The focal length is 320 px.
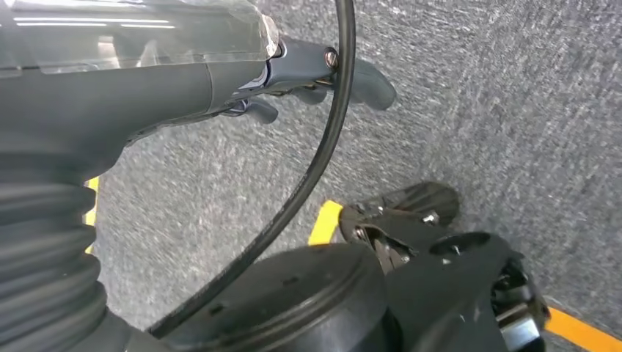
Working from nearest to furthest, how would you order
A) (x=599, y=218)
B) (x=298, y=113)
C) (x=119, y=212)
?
(x=599, y=218)
(x=298, y=113)
(x=119, y=212)

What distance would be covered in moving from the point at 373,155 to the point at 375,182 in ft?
0.186

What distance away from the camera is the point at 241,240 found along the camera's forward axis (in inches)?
32.75

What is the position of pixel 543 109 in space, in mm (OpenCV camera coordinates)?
(389, -116, 527)

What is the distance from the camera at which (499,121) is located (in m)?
0.556

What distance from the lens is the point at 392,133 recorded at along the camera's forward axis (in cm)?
63.7

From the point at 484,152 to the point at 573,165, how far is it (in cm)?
13.5

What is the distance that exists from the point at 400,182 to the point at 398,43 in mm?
271

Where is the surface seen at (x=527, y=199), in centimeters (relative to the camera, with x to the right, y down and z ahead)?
(38.2, 3.8, 55.5)

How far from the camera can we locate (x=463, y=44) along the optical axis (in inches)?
22.16

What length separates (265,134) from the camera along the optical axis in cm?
75.8

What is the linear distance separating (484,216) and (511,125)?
171 mm

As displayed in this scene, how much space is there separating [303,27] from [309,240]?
1.549 feet

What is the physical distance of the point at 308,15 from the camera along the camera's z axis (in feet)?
2.179

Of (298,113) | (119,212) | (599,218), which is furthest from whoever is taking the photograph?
(119,212)

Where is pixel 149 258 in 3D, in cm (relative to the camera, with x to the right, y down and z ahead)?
(-50.2, 24.9, 98.2)

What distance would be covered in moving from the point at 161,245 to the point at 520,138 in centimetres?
94.7

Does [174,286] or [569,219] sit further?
[174,286]

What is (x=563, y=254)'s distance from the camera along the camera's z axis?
54.4 cm

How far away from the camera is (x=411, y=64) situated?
1.981 ft

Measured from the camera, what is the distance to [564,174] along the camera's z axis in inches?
20.78

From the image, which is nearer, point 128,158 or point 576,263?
point 576,263

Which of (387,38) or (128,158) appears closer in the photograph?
(387,38)
